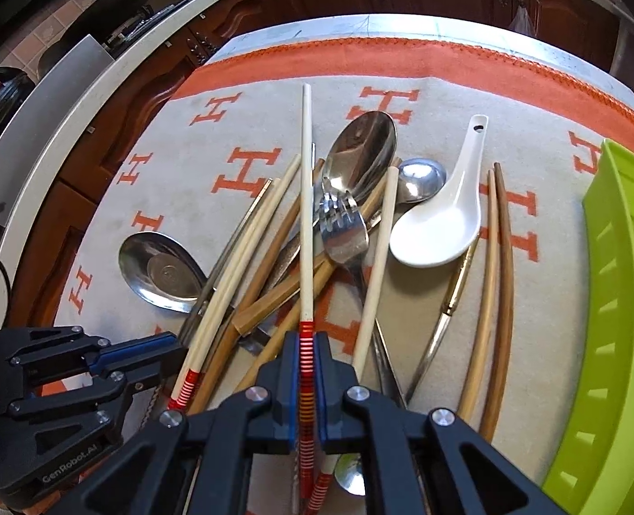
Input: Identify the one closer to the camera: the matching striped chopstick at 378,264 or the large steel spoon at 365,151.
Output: That would be the matching striped chopstick.
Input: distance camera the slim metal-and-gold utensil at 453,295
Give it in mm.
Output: Depth: 117 millimeters.
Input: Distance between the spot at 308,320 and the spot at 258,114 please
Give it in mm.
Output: Just about 190 millimeters.
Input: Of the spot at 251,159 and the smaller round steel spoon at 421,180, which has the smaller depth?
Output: The smaller round steel spoon at 421,180 is the nearer one.
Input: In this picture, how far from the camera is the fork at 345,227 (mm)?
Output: Looks like 129 millimeters.
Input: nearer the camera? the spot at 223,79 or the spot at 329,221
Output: That's the spot at 329,221.
